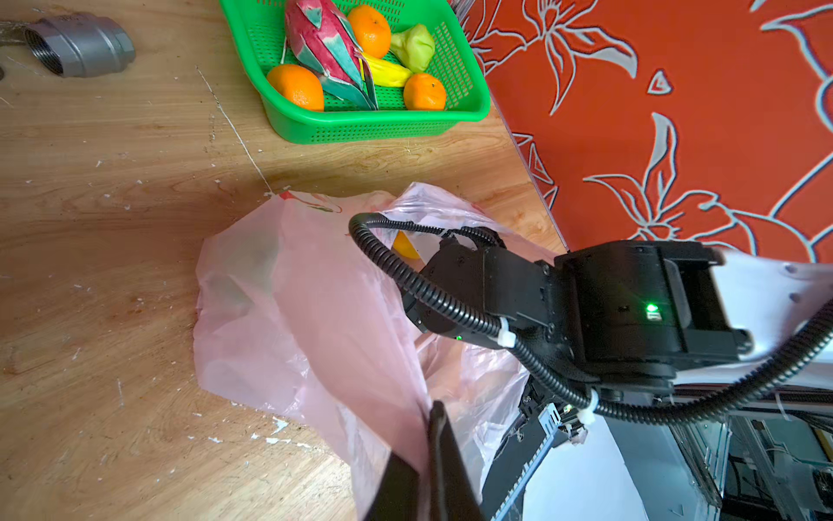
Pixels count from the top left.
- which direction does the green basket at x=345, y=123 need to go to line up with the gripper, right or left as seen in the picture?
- right
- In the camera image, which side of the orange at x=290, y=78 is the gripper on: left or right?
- right
